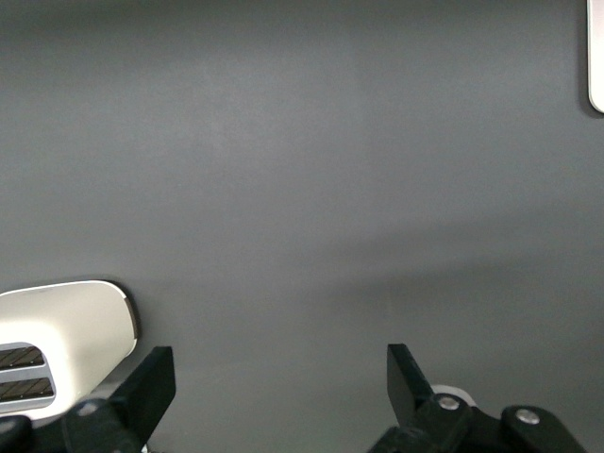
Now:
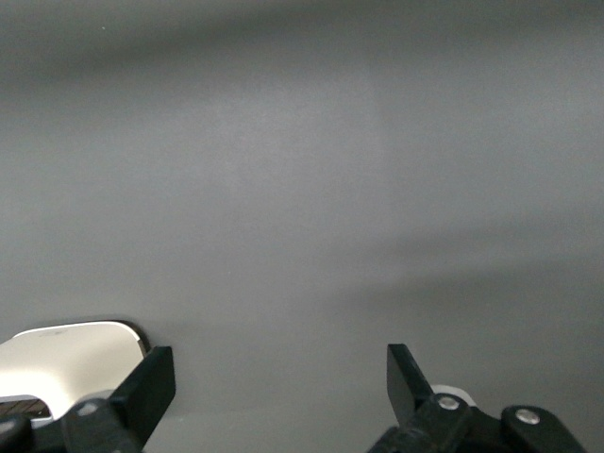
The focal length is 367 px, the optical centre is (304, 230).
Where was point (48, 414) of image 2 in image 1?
[43, 362]
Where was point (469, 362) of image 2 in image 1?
[437, 309]
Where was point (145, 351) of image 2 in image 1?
[132, 309]
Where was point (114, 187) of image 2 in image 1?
[99, 146]
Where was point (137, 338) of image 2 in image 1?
[123, 296]
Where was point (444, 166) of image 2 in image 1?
[416, 129]
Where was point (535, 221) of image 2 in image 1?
[496, 180]
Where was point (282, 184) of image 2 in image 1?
[267, 144]
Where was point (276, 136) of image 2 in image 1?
[262, 97]
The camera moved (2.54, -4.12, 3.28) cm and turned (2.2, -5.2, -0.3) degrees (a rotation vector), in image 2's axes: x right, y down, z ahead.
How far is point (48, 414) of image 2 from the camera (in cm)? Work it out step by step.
In image 1: (43, 362)
Lens distortion: small
Corrected for the turn = (43, 362) rotated by (-2.2, 5.2, 0.3) degrees = (86, 369)
Shift in y = 369 - 414 = -45 px
Pixels from centre = 369 - 230 = 139 px
Depth = (focal length * move down - pixels from centre * move ahead) / shift = (367 * (-4.12) - 139 * 3.28) / (-45) = (-1512.04 - 455.92) / (-45) = -1967.96 / (-45) = 43.7 cm
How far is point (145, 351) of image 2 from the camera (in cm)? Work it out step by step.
In image 1: (132, 309)
Lens distortion: small
Corrected for the turn = (132, 309) rotated by (-2.2, 5.2, 0.3) degrees = (169, 320)
Shift in y = 320 - 351 = -31 px
Pixels from centre = 320 - 230 = 90 px
Depth = (focal length * move down - pixels from centre * move ahead) / shift = (367 * (-4.12) - 90 * 3.28) / (-31) = (-1512.04 - 295.2) / (-31) = -1807.24 / (-31) = 58.3 cm
